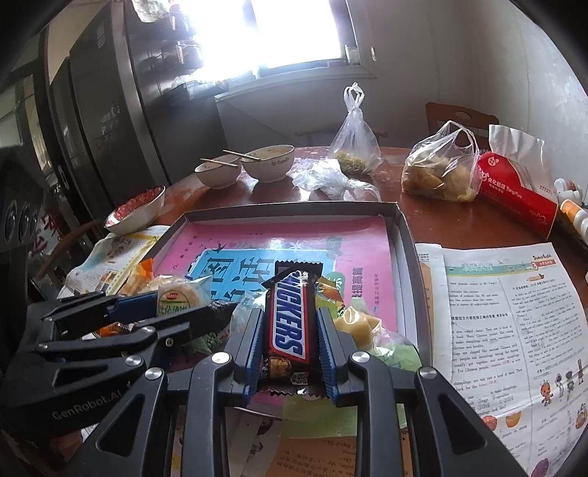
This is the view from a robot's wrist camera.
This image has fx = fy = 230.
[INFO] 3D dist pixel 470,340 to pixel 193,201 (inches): 20.9
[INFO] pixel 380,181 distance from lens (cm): 38.5
